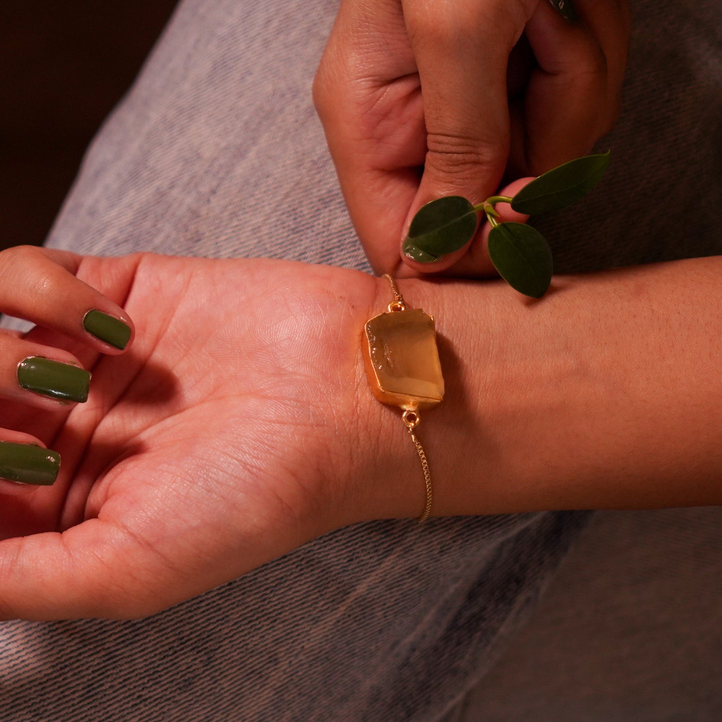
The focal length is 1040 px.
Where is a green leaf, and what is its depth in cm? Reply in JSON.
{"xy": [561, 186], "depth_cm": 22.4}
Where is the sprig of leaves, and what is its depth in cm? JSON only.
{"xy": [508, 238], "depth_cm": 23.0}
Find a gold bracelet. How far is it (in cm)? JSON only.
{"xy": [405, 366], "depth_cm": 23.2}
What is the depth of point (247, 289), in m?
0.25
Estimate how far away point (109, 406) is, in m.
0.25
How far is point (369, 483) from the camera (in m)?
0.24
